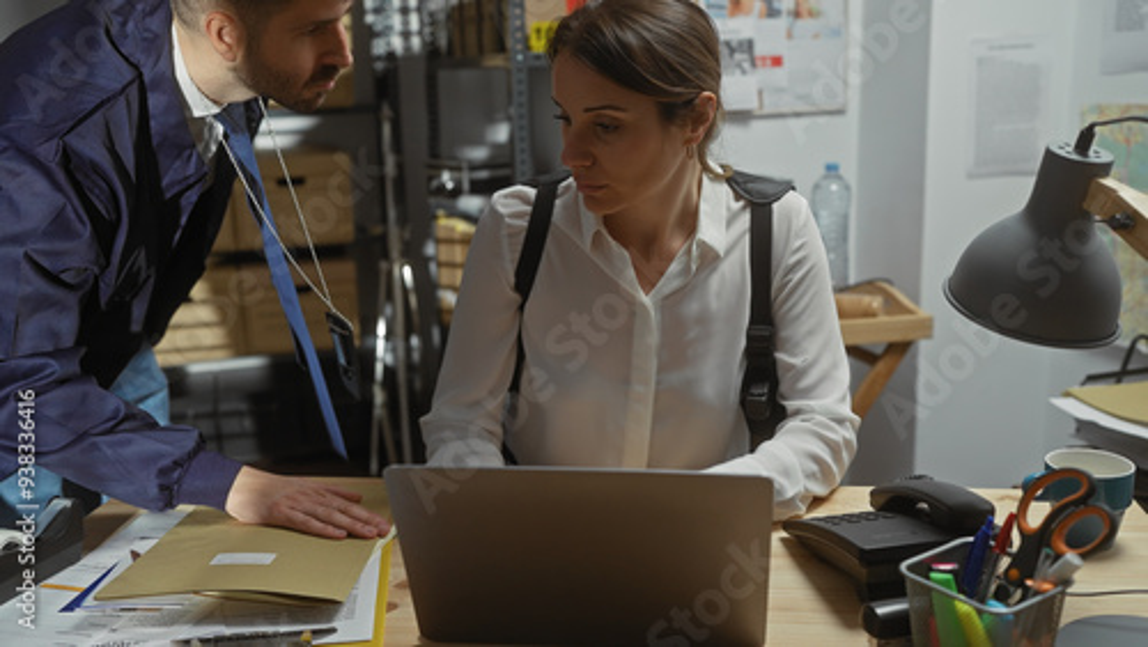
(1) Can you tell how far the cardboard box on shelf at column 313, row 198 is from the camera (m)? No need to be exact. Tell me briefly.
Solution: Close to 3.3 m.
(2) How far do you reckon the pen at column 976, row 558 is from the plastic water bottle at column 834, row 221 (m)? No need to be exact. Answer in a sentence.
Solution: I'd say 1.7 m.
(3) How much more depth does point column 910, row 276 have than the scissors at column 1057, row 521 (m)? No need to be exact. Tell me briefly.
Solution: Approximately 1.6 m.
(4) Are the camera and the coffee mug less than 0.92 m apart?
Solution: No.
